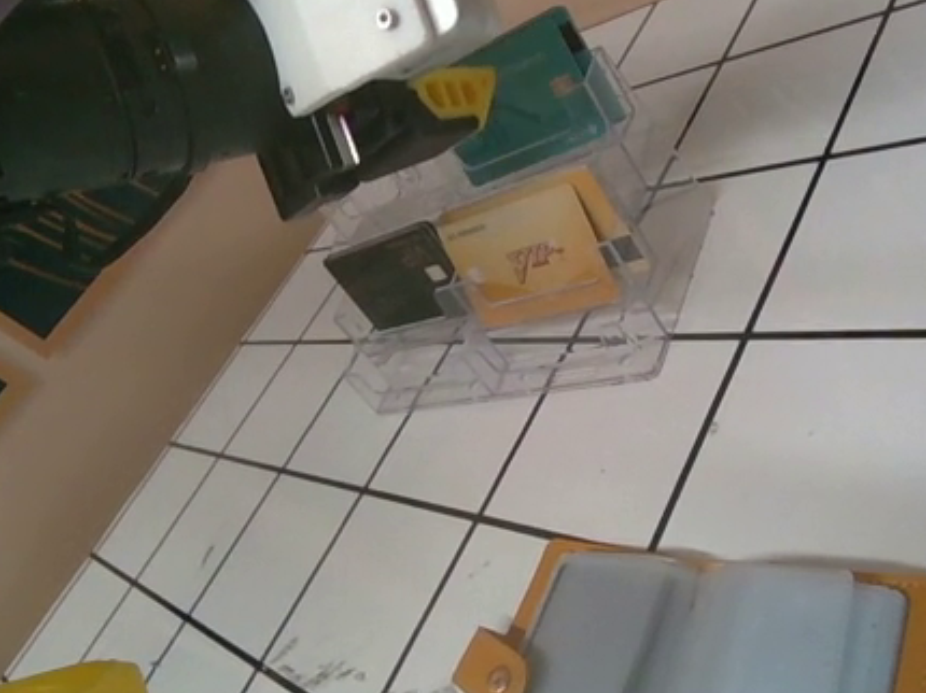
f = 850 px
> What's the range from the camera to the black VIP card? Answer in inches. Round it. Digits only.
18
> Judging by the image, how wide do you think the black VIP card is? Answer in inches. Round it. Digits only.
2
